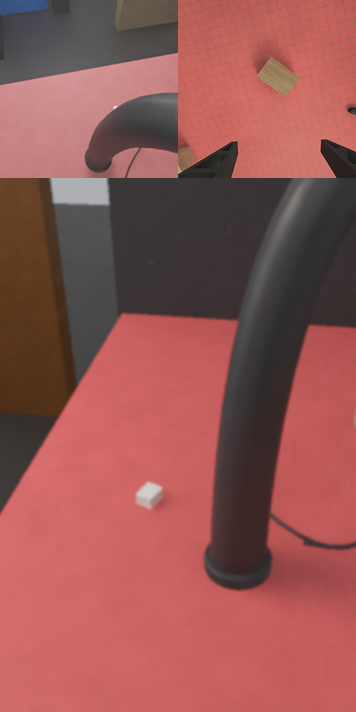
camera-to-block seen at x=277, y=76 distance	133 mm
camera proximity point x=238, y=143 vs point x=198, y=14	point x=198, y=14
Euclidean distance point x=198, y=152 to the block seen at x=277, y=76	172 mm
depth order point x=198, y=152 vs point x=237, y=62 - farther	point x=198, y=152
